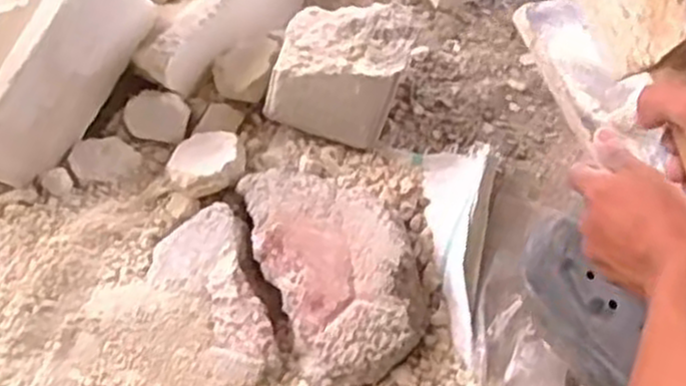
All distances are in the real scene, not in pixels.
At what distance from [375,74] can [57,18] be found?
0.26 meters

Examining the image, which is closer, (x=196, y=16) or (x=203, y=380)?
(x=203, y=380)

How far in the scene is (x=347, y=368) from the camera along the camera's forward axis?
588 millimetres

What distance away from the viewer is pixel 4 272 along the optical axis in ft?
2.06

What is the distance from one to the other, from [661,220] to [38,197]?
49.0 centimetres

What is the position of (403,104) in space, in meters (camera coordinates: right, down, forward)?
(0.056, -0.081, 0.727)

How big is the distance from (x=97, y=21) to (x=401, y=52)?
0.834ft

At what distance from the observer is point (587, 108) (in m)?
0.59

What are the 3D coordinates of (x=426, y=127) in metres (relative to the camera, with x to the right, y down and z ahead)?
(0.076, -0.059, 0.719)

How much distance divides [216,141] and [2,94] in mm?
171

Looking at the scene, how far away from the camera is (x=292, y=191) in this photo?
2.093 feet

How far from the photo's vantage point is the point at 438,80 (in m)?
0.74

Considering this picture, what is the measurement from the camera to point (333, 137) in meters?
0.70

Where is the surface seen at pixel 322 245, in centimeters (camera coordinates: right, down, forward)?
(-1.6, 4.1, 62.1)

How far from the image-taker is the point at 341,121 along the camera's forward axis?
0.69m

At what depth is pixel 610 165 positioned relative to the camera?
543 millimetres

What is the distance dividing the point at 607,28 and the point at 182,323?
369mm

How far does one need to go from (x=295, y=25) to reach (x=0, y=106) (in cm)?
24.8

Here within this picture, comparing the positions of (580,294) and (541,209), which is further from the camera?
(541,209)

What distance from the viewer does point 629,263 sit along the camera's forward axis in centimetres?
50.5
